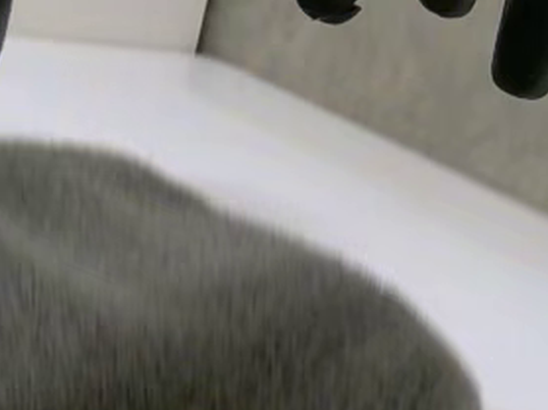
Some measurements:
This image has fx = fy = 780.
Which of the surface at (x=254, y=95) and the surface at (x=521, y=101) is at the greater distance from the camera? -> the surface at (x=254, y=95)
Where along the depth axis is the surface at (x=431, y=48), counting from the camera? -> approximately 73.2 cm
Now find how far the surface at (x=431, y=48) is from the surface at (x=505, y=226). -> approximately 21.1 cm
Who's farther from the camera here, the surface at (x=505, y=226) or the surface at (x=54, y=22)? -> the surface at (x=54, y=22)
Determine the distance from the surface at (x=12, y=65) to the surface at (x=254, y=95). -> approximately 23.9 cm
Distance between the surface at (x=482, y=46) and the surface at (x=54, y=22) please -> approximately 40.0 cm
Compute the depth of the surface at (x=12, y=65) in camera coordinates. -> approximately 66.2 cm
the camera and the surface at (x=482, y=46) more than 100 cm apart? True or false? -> false
